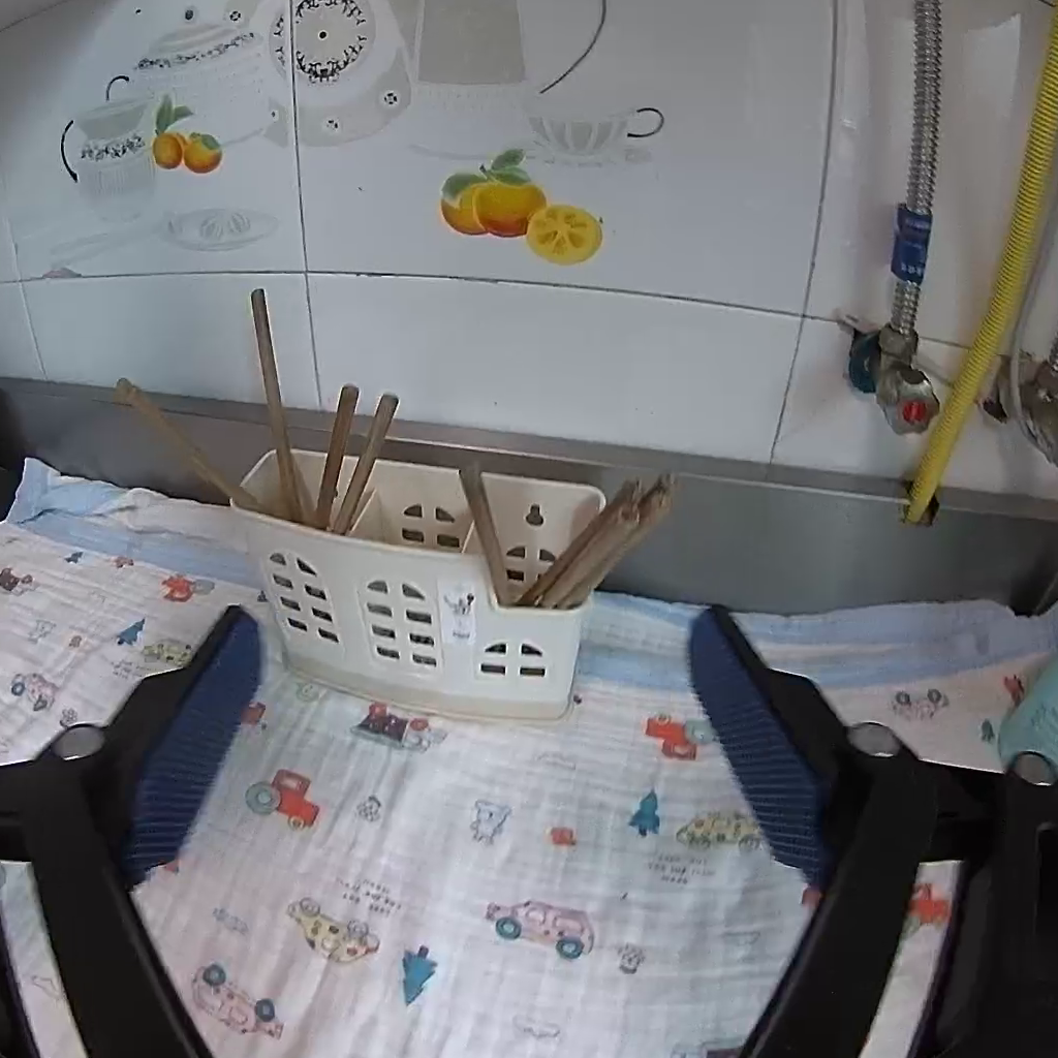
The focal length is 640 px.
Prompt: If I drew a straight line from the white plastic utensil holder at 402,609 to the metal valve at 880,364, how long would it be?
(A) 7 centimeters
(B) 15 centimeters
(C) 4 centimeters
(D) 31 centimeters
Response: (D) 31 centimeters

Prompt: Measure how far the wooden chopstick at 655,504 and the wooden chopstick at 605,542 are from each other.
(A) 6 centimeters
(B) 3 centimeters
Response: (B) 3 centimeters

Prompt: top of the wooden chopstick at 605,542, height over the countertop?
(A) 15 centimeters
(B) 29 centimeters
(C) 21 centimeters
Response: (C) 21 centimeters

